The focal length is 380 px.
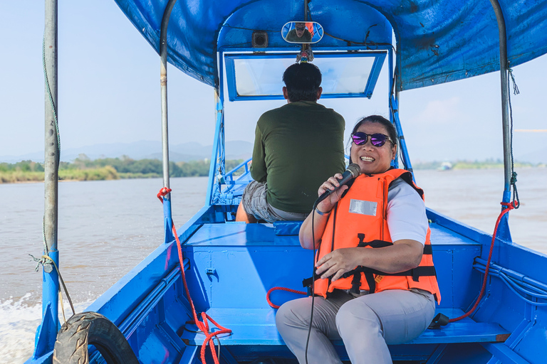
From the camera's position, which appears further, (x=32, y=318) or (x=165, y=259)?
(x=32, y=318)

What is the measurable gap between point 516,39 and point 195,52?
2.57 m

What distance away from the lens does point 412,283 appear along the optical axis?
156 centimetres

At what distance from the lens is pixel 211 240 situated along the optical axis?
2.37m

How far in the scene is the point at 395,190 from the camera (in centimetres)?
162

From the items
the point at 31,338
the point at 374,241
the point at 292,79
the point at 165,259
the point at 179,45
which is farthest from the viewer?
the point at 31,338

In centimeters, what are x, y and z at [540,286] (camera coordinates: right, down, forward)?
(123, 48, 174)

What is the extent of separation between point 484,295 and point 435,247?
38 cm

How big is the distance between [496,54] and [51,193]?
9.75 ft

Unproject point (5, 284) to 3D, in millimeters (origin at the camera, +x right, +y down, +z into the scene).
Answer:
(-4643, 1770, 6562)

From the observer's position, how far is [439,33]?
10.4 ft

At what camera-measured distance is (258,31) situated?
3.70 meters

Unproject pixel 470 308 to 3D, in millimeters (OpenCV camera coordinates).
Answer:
(1125, 722, 2166)

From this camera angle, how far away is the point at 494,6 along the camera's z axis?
7.27 feet

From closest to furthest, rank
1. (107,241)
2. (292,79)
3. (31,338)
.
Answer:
1. (292,79)
2. (31,338)
3. (107,241)

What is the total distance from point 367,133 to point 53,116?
125cm

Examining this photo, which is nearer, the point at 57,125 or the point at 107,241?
the point at 57,125

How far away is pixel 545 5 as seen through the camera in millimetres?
2035

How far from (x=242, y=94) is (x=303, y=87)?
2.05 metres

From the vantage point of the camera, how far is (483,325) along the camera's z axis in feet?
6.37

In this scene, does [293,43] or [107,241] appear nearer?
[293,43]

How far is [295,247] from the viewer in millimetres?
2152

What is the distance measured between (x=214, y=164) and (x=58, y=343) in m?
2.92
